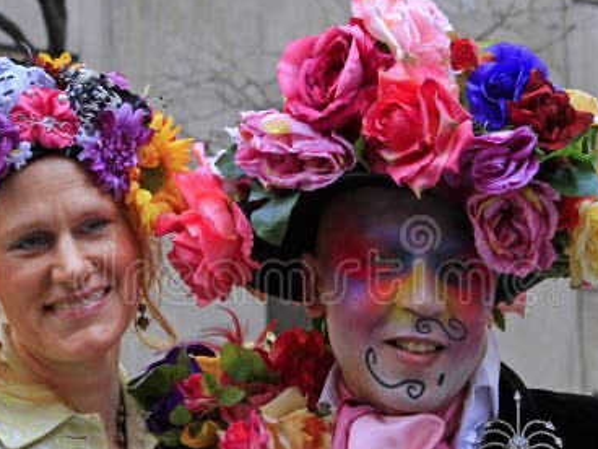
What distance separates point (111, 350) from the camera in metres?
3.55

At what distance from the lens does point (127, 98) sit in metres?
3.67

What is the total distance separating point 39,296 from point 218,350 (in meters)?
0.55

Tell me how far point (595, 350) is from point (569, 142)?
1608 cm

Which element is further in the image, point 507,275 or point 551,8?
point 551,8

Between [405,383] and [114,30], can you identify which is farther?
[114,30]

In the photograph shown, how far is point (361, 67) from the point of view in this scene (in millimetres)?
3447

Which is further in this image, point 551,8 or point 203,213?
point 551,8

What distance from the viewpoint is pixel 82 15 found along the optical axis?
52.3ft

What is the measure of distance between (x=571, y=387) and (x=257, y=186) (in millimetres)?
15892

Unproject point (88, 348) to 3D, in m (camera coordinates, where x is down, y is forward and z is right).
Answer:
(0.24, 3.45, -0.41)

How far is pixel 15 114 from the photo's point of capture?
3.49 metres

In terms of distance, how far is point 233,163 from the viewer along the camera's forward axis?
11.7 feet

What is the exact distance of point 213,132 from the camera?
1595 cm

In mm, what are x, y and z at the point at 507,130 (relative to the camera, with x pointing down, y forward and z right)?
(-174, 3346, 390)

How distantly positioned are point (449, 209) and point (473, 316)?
0.22m

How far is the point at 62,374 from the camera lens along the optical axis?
3.53 m

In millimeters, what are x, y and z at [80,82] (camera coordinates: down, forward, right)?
(-287, 3632, -442)

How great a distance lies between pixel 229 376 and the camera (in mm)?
3758

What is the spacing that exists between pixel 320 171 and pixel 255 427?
1.77 ft

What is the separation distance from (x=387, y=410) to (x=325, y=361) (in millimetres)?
324
